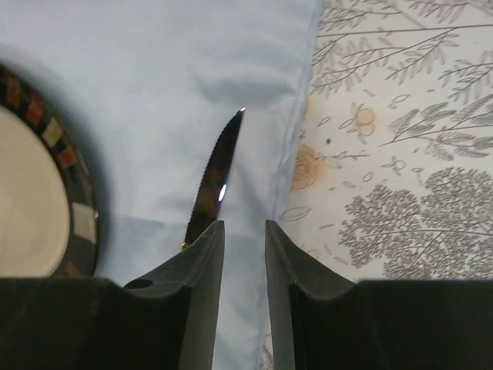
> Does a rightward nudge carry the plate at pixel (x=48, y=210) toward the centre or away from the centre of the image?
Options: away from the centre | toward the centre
toward the centre
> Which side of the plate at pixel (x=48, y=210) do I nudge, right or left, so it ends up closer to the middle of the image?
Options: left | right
left
